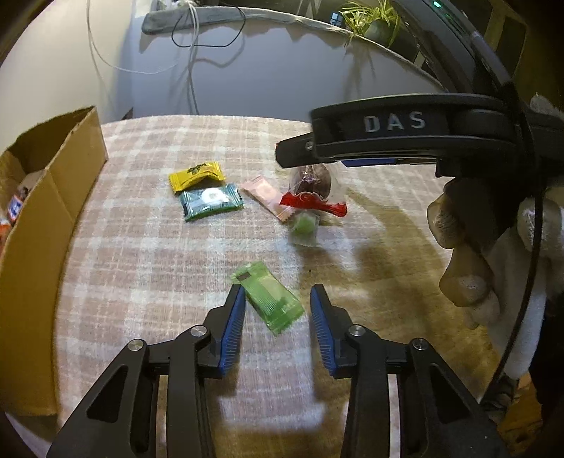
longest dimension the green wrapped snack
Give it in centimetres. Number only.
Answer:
4.6
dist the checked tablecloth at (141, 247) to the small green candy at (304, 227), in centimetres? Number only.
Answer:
11.9
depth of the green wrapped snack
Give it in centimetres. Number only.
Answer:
12.0
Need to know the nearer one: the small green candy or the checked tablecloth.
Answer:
checked tablecloth
